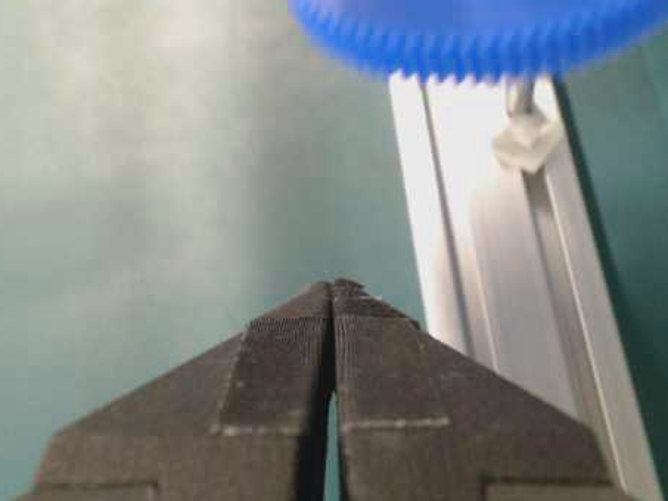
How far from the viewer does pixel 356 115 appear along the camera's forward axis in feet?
1.265

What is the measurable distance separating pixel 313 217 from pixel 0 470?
0.470 feet

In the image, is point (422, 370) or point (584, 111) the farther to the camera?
point (584, 111)

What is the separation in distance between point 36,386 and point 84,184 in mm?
87

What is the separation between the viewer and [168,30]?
42.4cm

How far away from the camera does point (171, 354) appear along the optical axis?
1.129 feet

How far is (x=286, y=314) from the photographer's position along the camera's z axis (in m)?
0.139

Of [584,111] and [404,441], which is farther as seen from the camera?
[584,111]

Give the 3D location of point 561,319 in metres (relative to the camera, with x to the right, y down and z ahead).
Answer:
(0.076, 0.023, 0.318)

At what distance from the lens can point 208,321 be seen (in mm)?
349

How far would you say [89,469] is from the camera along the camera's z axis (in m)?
0.085

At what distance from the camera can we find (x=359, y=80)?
15.53 inches

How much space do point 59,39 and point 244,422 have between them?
0.369 metres

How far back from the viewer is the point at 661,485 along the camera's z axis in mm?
295

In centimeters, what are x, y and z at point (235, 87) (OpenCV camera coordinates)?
(-4.1, -6.8, 40.2)

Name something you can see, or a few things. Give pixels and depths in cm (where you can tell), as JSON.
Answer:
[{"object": "clear clip", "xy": [531, 142]}, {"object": "rail", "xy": [521, 301], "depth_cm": 32.1}]

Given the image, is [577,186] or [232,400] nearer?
[232,400]

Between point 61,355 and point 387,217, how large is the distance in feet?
0.427
